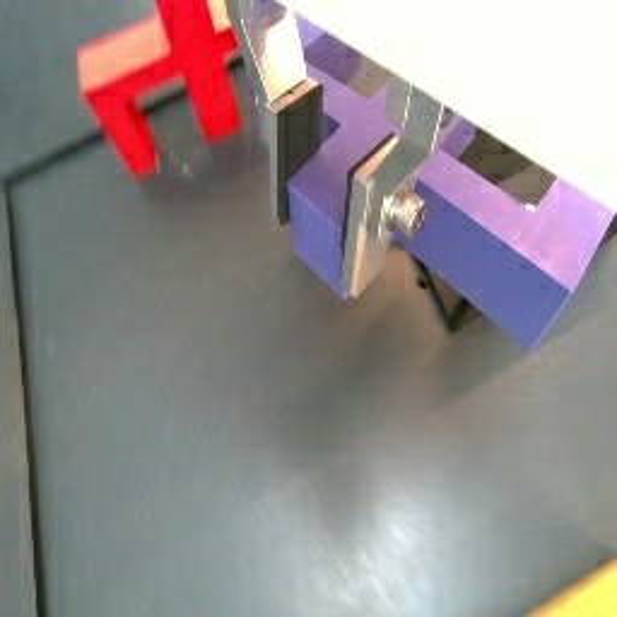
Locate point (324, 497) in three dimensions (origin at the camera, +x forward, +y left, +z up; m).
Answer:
(0.223, -0.014, -0.083)

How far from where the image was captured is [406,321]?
0.816ft

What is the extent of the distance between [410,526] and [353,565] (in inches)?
1.44

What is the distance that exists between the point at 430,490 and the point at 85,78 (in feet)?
0.962

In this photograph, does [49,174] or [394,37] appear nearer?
[394,37]

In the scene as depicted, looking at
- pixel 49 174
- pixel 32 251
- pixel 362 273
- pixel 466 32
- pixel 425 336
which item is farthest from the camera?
pixel 49 174

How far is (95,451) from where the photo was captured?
0.796 ft

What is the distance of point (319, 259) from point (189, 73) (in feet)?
0.551

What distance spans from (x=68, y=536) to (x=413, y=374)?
0.226 metres

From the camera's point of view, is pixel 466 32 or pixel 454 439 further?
pixel 454 439

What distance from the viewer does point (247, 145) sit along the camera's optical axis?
303mm

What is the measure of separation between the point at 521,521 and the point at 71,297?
316mm

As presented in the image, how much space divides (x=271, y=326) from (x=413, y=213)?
0.508ft

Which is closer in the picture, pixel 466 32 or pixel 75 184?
pixel 466 32

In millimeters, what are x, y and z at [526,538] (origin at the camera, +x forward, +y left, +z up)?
(206, -124, -94)

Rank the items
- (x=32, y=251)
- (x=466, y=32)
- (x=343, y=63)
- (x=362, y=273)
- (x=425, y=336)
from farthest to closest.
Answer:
(x=32, y=251) > (x=425, y=336) > (x=343, y=63) > (x=362, y=273) > (x=466, y=32)

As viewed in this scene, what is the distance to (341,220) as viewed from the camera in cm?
14.2

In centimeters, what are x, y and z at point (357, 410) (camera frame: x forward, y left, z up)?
(23.5, -3.5, -4.7)

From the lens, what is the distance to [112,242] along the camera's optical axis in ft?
0.944

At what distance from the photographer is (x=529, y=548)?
205 mm

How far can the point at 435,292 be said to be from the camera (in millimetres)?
248

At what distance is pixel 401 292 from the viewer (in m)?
0.255

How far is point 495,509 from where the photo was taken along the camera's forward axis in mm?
212
